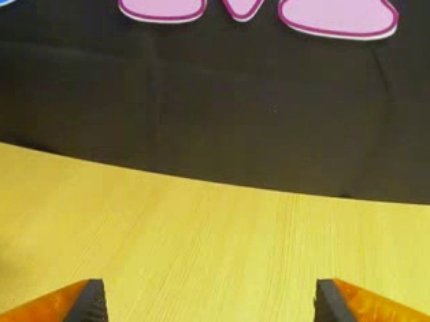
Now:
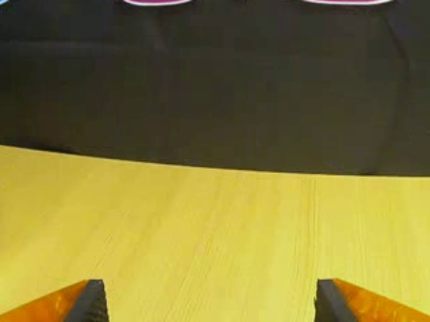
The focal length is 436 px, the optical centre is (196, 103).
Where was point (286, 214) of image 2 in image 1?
[262, 230]
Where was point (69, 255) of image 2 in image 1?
[52, 256]
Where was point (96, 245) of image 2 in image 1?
[79, 248]
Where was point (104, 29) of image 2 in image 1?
[104, 39]
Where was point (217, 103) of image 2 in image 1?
[205, 119]
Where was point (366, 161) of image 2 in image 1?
[342, 183]
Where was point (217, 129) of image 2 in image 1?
[202, 144]
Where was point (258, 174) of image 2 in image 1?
[238, 189]
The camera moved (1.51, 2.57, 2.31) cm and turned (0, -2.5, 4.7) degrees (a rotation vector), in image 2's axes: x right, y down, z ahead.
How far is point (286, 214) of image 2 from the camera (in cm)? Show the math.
Match in image 1: (262, 230)
Lens distortion: too large to triangulate
Estimated depth: about 59.4 cm
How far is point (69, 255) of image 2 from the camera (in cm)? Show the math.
Match in image 1: (52, 256)
Lens distortion: too large to triangulate
Estimated depth: about 53.5 cm
